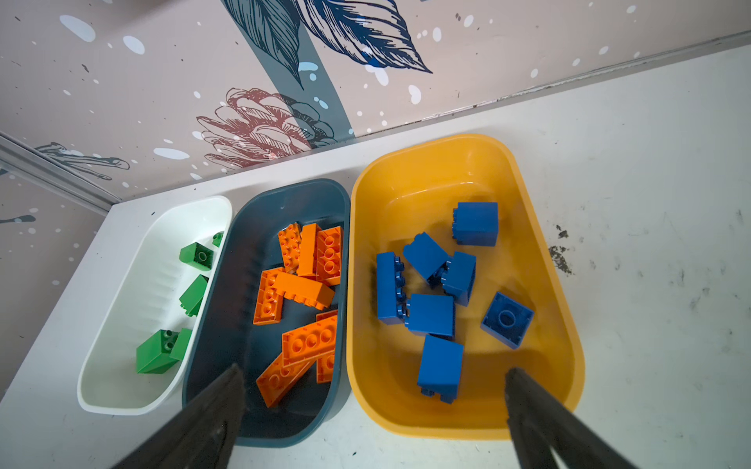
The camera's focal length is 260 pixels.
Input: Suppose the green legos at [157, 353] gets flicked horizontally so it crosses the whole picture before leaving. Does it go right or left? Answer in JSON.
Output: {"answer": "right"}
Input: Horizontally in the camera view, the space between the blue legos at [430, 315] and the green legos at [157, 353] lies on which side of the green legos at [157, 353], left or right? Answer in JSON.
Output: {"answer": "right"}
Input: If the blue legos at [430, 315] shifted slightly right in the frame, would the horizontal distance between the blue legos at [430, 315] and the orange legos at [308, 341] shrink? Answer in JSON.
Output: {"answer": "no"}
